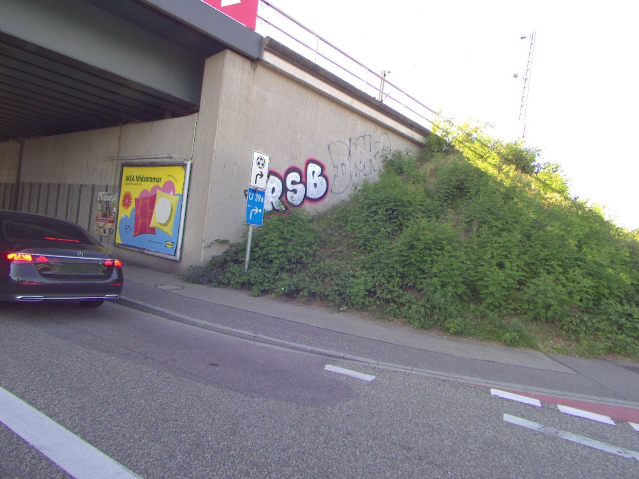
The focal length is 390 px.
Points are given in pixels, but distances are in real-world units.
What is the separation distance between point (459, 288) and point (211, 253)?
6.46m

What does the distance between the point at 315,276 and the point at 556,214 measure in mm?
6850

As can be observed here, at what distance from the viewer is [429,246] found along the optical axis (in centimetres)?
914

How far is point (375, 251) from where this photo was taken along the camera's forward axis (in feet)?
31.7

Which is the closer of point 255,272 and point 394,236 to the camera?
point 255,272

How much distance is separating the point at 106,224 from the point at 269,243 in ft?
23.4

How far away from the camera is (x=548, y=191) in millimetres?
14388

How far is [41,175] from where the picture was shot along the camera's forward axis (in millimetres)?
17813

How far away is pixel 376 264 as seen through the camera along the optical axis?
9795 millimetres

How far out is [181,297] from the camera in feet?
26.5

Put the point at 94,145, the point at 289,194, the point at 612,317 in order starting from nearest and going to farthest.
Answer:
the point at 612,317 → the point at 289,194 → the point at 94,145

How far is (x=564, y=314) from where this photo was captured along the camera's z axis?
327 inches

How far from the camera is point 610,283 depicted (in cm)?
880

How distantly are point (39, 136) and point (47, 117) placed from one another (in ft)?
17.7

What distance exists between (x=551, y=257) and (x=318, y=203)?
716 centimetres

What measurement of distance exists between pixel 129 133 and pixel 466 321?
11973 millimetres

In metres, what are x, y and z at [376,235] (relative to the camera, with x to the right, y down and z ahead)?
(1.54, -0.09, 10.73)

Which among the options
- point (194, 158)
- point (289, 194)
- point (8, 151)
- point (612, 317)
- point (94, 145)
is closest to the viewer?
point (612, 317)

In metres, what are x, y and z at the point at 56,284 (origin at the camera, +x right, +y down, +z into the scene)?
(-3.71, 0.62, 5.49)

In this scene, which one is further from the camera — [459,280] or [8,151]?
[8,151]

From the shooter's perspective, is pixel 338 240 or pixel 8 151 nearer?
pixel 338 240

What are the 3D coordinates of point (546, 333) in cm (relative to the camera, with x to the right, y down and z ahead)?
(463, 184, 803)

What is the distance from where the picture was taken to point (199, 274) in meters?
10.00
